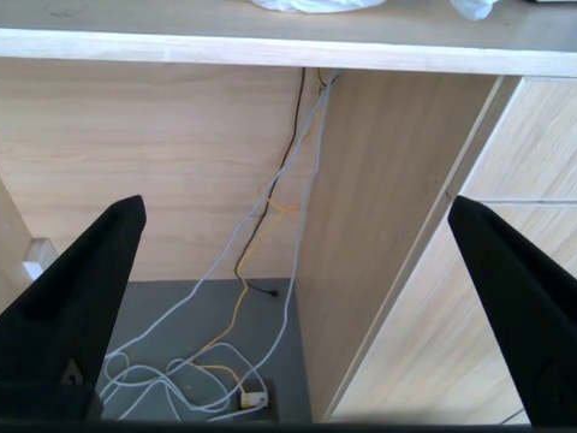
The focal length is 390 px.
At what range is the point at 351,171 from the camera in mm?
741

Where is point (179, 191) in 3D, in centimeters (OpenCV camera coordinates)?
(-28.5, -6.4, 105.1)

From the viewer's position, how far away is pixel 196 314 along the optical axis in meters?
1.245

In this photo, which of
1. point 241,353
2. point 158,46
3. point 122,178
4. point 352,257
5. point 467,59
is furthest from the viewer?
point 241,353

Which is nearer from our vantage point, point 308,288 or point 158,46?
point 158,46

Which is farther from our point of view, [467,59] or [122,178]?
[122,178]

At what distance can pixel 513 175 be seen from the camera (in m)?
0.403

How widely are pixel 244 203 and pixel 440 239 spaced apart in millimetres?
699

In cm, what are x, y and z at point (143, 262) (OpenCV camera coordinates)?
(-45.5, 14.7, 124.5)

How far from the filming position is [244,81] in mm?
852

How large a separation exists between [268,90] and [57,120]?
1.562ft

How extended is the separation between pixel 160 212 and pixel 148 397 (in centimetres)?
51.2

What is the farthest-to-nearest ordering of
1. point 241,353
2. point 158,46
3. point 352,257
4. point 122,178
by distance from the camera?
point 241,353
point 122,178
point 352,257
point 158,46

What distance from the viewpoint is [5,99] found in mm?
827

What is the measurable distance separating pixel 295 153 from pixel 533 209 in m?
0.618

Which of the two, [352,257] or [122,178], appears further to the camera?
[122,178]

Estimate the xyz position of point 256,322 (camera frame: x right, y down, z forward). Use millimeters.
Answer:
(-97, 333, 1241)

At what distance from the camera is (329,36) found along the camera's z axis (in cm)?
21.8

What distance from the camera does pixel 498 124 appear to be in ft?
1.185

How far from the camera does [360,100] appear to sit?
0.693 meters

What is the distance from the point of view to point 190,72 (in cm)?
83.5

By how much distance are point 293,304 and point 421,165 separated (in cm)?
88.8

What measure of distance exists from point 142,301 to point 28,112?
65.3 centimetres
